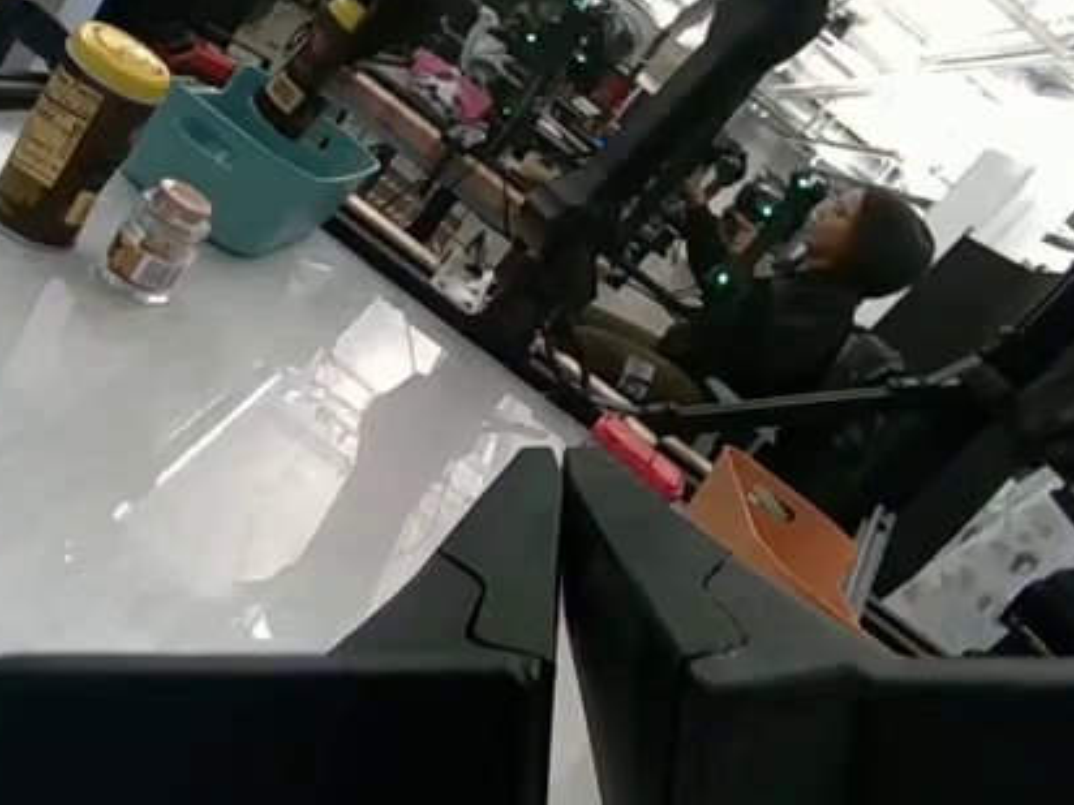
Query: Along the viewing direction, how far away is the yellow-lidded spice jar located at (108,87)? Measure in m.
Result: 0.405 m
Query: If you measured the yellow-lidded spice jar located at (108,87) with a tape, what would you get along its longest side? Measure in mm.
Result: 117 mm
